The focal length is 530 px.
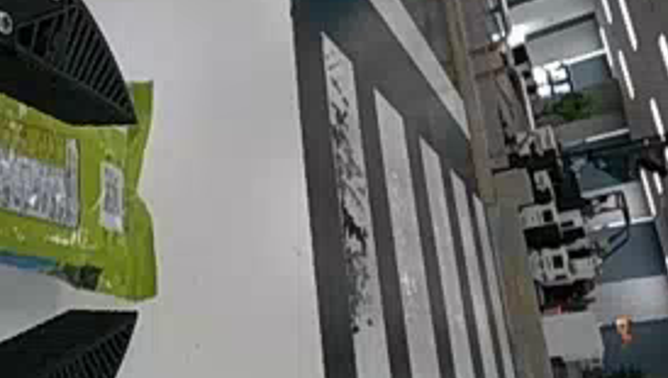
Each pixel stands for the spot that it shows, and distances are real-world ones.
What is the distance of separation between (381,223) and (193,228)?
269.2cm

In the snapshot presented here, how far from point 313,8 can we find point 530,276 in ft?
19.315

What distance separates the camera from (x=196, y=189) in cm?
46.7

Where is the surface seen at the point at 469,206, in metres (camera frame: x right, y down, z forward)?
(1.411, 0.185, 5.637)

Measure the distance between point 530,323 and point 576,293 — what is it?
10.303 feet

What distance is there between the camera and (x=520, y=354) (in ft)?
20.271

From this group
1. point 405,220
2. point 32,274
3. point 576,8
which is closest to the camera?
point 32,274

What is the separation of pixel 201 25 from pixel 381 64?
3.441 metres

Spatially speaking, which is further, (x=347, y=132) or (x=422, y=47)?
(x=422, y=47)

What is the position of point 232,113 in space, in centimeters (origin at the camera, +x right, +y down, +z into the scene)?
(-10.6, -7.9, 55.4)

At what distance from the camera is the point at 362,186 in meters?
2.970

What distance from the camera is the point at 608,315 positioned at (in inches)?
520.79

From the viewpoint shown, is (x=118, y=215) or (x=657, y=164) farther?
(x=657, y=164)

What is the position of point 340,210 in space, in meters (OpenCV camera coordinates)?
(0.026, 0.110, 2.621)

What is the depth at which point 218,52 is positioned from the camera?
0.558 m

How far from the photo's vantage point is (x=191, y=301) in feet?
1.393

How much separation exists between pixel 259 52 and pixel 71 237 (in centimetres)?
41.0

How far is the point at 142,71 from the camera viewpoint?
1.454 ft

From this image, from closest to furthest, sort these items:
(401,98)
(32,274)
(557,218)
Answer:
(32,274) < (401,98) < (557,218)

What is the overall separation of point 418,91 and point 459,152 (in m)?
1.361

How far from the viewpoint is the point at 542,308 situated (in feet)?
29.120

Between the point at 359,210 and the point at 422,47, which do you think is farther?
the point at 422,47

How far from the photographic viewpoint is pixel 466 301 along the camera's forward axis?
180.91 inches
